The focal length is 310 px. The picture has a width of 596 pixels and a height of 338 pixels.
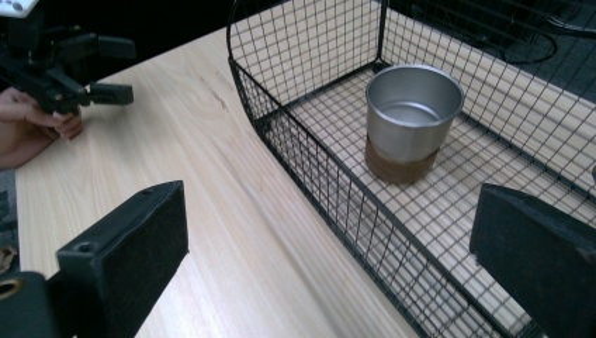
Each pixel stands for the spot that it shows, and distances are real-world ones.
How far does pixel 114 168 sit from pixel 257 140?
0.579 feet

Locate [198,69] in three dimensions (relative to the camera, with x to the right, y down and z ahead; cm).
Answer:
(-15.4, -15.5, 47.7)

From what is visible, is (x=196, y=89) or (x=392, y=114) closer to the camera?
(x=392, y=114)

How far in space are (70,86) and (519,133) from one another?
18.81 inches

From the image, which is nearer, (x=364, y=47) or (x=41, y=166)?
(x=41, y=166)

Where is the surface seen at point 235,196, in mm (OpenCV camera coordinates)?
(-65, 29, 323)

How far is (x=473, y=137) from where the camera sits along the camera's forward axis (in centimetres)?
33.2

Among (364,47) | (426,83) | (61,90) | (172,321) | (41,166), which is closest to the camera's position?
(172,321)

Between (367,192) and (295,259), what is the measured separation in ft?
0.389

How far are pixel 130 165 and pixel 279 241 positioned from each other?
0.214 m

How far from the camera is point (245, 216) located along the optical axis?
0.306 m

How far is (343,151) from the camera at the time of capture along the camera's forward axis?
343 mm

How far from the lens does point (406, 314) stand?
230 mm

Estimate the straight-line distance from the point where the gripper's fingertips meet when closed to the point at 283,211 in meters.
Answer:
0.197

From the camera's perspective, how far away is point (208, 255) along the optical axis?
11.21 inches

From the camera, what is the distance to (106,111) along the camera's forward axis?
43.7cm

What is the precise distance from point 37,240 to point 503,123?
517mm

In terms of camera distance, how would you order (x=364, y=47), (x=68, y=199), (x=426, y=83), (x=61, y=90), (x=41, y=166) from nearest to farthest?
(x=426, y=83) → (x=61, y=90) → (x=68, y=199) → (x=41, y=166) → (x=364, y=47)

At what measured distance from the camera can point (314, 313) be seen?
245mm

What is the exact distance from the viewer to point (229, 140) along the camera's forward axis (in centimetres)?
37.4

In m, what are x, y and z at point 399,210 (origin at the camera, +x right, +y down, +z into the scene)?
(0.097, 0.040, 0.290)

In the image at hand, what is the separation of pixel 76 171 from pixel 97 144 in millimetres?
44

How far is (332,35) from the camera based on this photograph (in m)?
0.494

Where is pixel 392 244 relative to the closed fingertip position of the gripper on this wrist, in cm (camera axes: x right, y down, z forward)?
(7.2, 5.7, 14.7)

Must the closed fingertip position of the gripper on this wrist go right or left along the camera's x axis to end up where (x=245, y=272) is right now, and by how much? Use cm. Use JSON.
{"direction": "left", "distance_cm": 5.5}

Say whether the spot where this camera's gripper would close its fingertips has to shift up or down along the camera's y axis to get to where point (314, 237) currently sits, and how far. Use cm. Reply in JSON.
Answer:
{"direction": "down", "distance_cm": 5.7}
